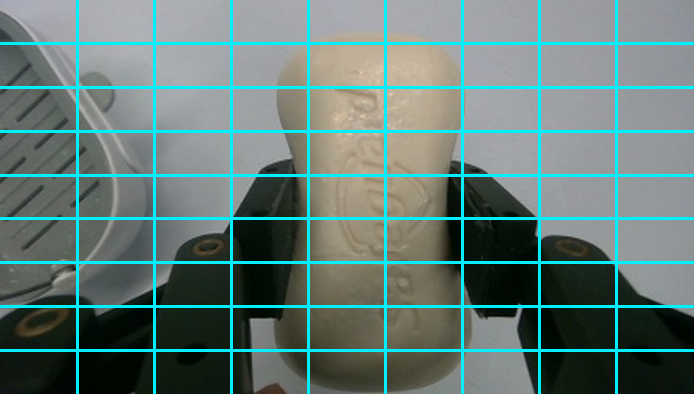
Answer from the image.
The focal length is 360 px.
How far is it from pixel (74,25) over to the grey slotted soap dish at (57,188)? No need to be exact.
My estimate is 5 inches.
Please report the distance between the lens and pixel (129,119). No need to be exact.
I'd estimate 8 inches.
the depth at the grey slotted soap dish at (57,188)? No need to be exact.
That's 6 inches.
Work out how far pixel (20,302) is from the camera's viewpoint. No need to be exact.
6 inches from the camera.
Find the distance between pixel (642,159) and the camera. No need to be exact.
About 8 inches.
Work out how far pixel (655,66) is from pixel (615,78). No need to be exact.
1 inch or so.
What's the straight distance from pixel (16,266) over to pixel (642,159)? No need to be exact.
Somewhere around 13 inches.
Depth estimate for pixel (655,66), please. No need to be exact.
9 inches from the camera.
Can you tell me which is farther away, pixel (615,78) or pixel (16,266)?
It would be pixel (615,78).
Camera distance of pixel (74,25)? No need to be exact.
Close to 8 inches.
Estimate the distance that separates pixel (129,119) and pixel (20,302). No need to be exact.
I'd say 4 inches.
